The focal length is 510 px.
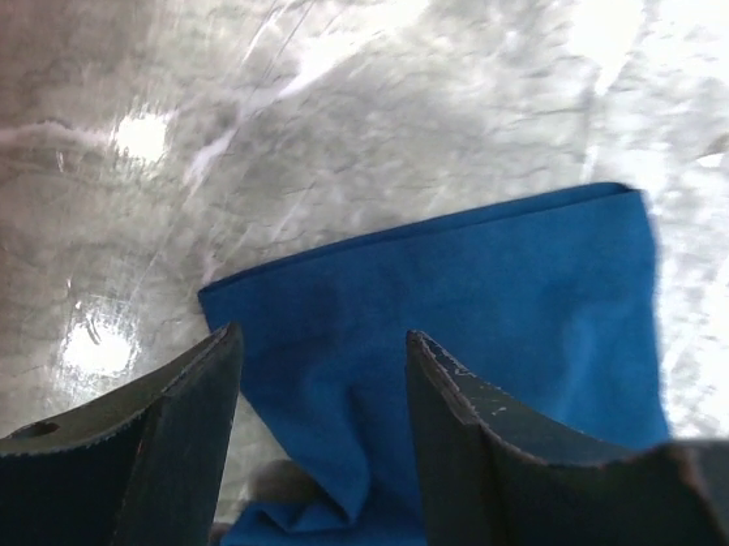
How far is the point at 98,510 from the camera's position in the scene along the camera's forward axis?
0.211ft

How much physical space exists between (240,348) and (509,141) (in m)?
0.113

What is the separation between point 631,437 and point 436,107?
0.156 meters

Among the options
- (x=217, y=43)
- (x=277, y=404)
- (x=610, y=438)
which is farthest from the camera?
(x=610, y=438)

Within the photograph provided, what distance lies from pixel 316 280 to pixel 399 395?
0.051 meters

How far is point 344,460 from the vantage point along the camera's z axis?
7.06 inches

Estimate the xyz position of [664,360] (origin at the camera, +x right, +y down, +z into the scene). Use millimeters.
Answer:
(127, 37, 220)

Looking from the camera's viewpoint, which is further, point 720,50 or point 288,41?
point 720,50

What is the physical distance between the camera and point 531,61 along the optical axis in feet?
0.565

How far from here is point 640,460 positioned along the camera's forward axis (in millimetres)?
39

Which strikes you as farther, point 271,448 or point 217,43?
point 271,448

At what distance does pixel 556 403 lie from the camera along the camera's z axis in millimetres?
195

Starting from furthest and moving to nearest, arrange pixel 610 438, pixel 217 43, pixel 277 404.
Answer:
1. pixel 610 438
2. pixel 277 404
3. pixel 217 43

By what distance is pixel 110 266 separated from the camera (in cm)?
15.0

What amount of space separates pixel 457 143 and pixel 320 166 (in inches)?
1.85

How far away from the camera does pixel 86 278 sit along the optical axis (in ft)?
0.488

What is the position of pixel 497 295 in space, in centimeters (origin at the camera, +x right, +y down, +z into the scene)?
(4.8, 0.8, 18.6)

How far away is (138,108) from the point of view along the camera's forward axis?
0.143m

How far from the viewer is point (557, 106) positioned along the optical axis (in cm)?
17.9

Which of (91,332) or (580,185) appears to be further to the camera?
(580,185)

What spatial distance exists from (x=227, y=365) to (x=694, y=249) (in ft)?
0.620

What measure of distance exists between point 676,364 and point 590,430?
0.173 ft

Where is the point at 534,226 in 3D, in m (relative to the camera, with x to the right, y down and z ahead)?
(0.060, -0.017, 0.185)
